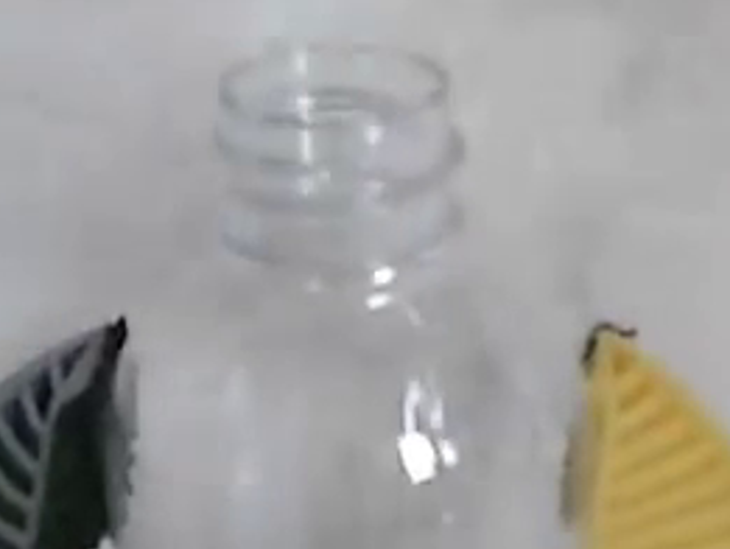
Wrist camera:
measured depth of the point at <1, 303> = 13.9 centimeters
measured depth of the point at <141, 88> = 13.2 centimeters
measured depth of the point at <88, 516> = 11.2 centimeters
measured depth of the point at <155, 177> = 13.5 centimeters
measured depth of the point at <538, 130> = 13.6 centimeters
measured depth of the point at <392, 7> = 13.1 centimeters
